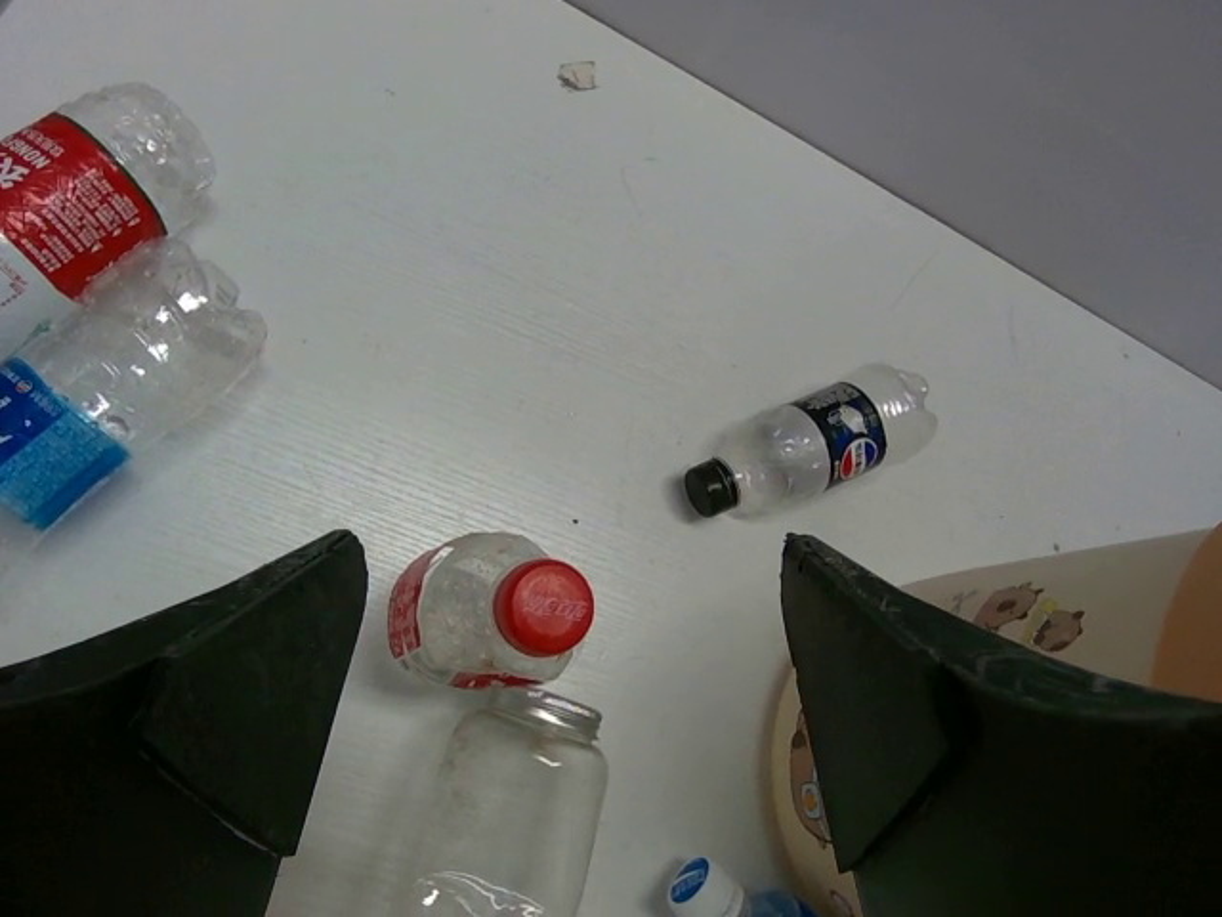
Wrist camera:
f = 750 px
- If told to leave out the wider object, which of the bottle at (795, 449) or the black cap at (711, 486) would you keep?
- the black cap
- In the sentence 'the bottle at (795, 449) is ___ than the black cap at (711, 486)', which word makes the sentence false, smaller or bigger?
- smaller
